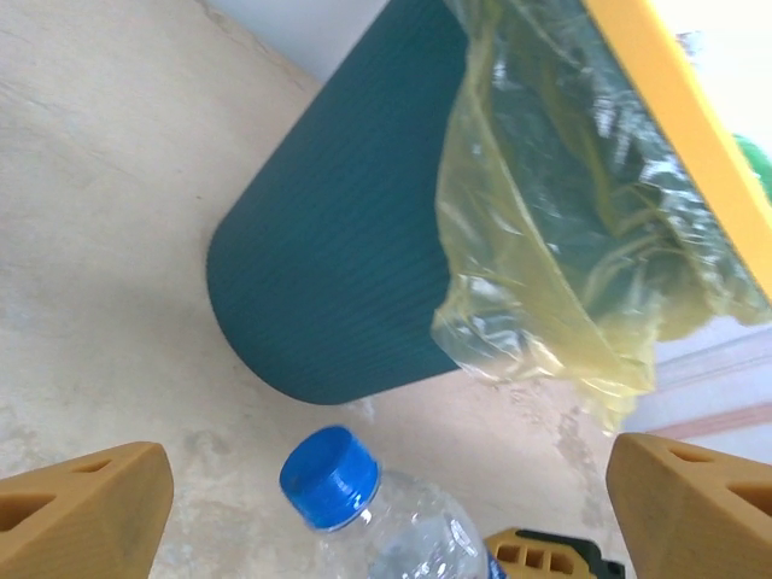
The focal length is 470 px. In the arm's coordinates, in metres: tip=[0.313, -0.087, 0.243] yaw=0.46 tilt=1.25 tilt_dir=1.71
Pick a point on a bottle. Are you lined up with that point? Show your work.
Bottle: at (384, 524)
Going straight down, the gripper lands at: (58, 569)
Error right in the picture ≈ 0.054 m
Error up in the picture ≈ 0.003 m
Picture right, in the arm's axes = (cos(yaw), sin(yaw)) = (cos(0.46), sin(0.46)) = (0.896, 0.444)
Picture up, in the arm's axes = (-sin(yaw), cos(yaw)) = (-0.444, 0.896)
Move = error right × picture right + error up × picture up = 0.054 × (0.896, 0.444) + 0.003 × (-0.444, 0.896) = (0.047, 0.027) m
Target = tip + move = (0.313, -0.087) + (0.047, 0.027) = (0.360, -0.060) m
Length of the move = √(0.047² + 0.027²) = 0.054 m
Lined up (within 0.02 m)? 0.054 ≥ 0.02, so no
